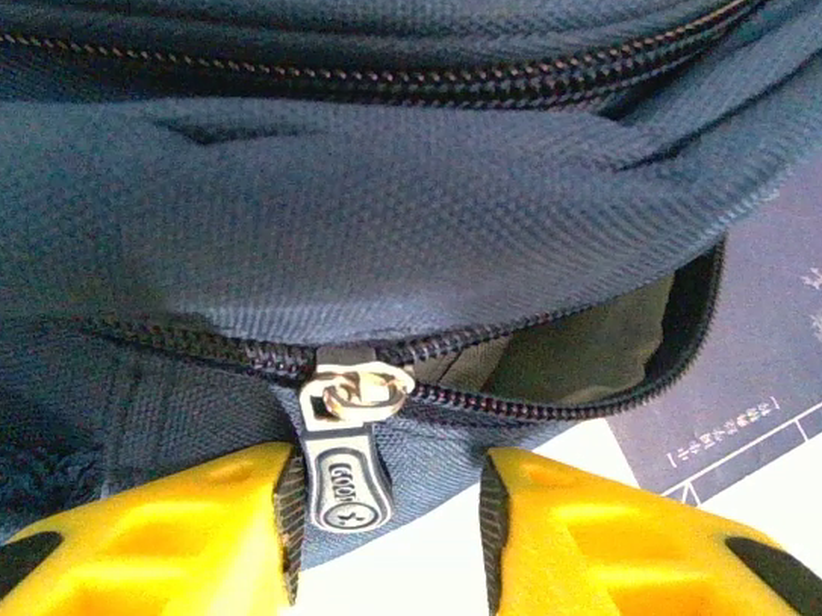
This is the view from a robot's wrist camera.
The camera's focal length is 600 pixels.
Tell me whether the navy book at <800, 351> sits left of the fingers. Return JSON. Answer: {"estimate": false}
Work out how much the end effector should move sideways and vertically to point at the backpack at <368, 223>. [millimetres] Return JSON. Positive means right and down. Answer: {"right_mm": -3, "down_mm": -46}
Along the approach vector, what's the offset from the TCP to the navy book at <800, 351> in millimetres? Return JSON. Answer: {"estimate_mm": 117}
